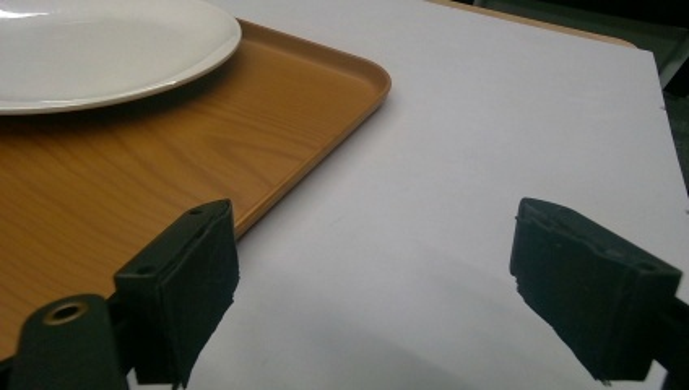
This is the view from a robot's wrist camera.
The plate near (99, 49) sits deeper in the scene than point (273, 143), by 5.8 cm.
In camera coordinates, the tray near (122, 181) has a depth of 17.1 cm.
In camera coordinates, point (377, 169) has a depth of 19.7 cm.
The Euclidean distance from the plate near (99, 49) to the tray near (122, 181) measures 15.2 cm.
